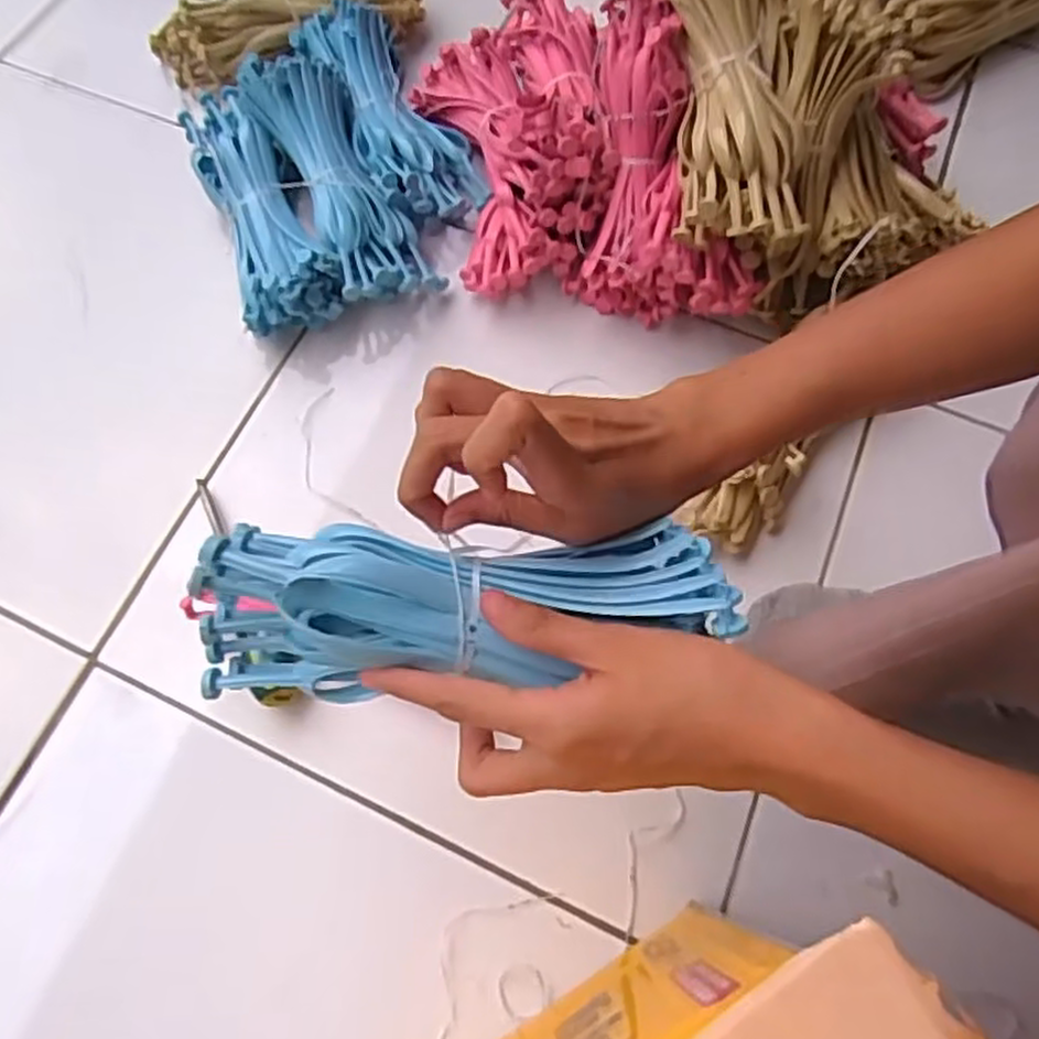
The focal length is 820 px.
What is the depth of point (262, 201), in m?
0.599
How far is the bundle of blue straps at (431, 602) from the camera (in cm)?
32.4
